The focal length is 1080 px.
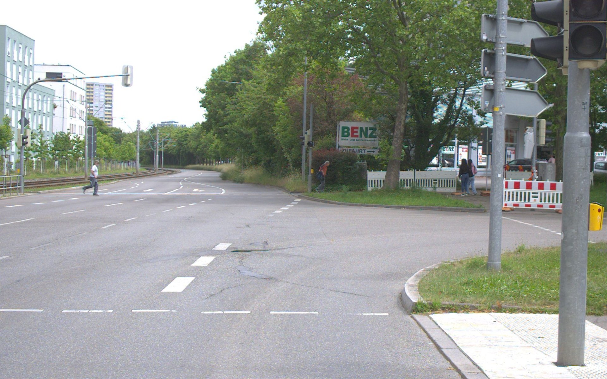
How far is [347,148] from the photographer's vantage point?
181 ft

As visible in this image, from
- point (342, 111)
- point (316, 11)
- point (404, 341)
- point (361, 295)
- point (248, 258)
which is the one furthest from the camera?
point (342, 111)

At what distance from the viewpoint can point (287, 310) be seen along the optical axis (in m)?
11.4

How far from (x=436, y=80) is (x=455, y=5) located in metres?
11.9

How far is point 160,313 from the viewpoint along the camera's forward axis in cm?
1100

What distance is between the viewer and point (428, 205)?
125ft

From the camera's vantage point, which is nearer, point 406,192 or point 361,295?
point 361,295

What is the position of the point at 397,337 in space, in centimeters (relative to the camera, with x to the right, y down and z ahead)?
(87, 137, 982)

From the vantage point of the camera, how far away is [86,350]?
895 cm

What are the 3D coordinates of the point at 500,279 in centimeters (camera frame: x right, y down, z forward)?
(239, 112, 1304)

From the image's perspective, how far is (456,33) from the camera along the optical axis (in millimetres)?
40981

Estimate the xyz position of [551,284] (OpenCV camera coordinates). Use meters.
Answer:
(2.97, 1.17, 12.91)

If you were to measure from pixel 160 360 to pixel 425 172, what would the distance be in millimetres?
41260

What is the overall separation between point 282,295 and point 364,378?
15.9 ft

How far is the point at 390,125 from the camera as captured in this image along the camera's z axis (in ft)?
181

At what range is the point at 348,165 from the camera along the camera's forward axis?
175 feet

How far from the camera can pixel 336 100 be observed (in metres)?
59.4

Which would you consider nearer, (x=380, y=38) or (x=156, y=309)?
(x=156, y=309)

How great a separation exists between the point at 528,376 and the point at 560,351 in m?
1.22

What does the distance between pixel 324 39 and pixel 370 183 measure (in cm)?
1274

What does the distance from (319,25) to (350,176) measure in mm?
10292

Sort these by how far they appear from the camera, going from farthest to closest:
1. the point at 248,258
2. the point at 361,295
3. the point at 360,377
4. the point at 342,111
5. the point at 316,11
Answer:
the point at 342,111
the point at 316,11
the point at 248,258
the point at 361,295
the point at 360,377

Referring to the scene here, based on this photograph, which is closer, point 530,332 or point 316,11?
point 530,332
